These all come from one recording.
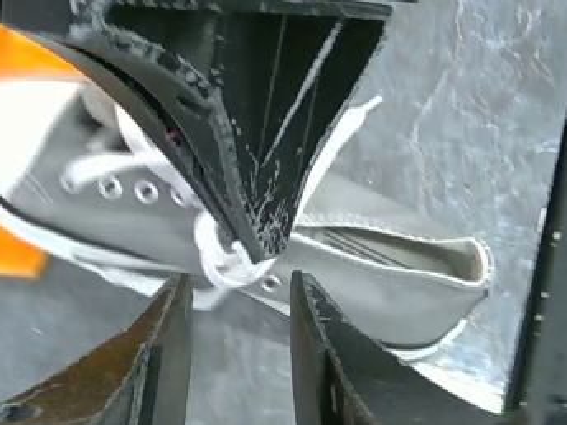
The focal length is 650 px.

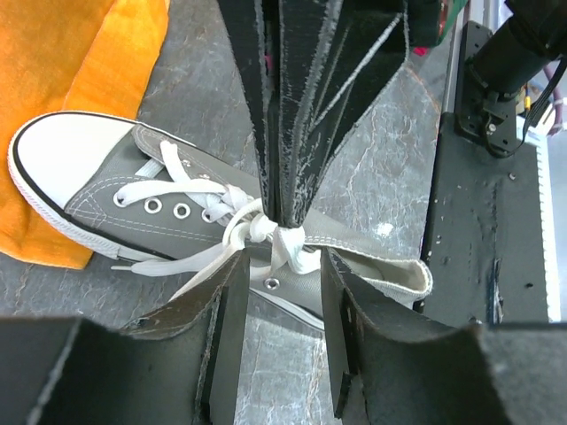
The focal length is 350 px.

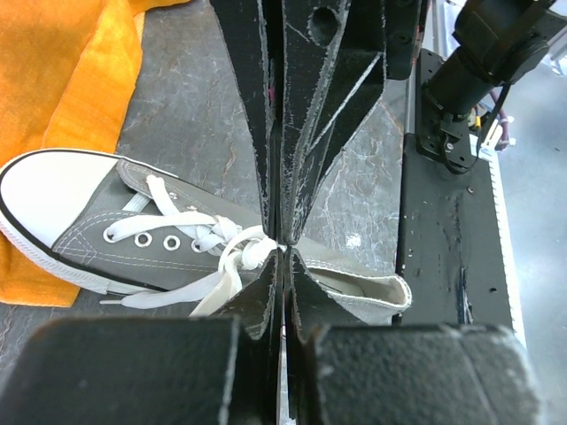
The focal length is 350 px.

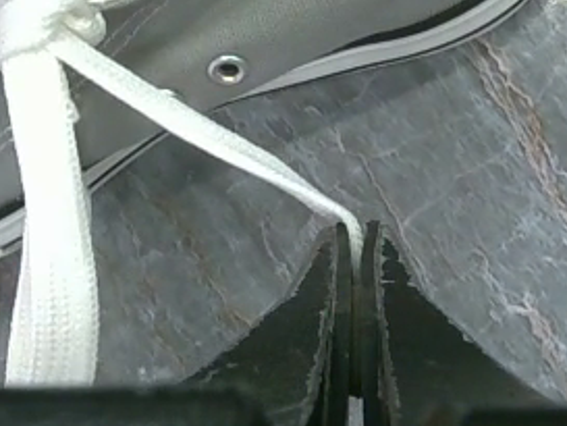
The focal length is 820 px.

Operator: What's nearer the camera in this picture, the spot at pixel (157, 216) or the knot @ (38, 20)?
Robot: The knot @ (38, 20).
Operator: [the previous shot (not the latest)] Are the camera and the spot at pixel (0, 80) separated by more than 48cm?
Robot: Nope.
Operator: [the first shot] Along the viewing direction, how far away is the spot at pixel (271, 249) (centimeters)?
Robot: About 19.2cm.
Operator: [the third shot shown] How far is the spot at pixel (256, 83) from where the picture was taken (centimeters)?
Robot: About 11.0cm.
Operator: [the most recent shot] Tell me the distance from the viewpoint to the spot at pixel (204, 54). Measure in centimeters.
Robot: About 17.3cm.
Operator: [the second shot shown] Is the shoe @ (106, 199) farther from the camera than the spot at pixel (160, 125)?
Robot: Nope.
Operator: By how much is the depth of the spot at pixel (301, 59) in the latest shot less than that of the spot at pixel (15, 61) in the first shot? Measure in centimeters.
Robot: 15.0cm.
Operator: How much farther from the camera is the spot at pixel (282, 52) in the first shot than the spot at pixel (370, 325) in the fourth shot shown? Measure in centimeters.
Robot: 5.1cm.
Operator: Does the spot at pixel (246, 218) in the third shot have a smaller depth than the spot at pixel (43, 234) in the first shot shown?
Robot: Yep.
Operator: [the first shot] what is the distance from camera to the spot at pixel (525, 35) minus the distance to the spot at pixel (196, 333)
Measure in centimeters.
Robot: About 8.1cm.
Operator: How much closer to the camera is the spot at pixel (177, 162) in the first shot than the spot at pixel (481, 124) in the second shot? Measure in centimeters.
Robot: 18.9cm.
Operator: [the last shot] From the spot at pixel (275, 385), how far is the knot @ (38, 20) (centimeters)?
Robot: About 9.3cm.
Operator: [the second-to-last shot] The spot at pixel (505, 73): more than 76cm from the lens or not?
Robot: Nope.
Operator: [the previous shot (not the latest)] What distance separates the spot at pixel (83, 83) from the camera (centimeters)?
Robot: About 25.3cm.
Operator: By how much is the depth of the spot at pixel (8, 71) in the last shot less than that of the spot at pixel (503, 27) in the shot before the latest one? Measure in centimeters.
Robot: 17.2cm.
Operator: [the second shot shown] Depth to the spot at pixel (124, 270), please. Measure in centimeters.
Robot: About 21.9cm.
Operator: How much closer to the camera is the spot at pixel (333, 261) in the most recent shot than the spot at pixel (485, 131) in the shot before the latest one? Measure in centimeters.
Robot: 25.7cm.
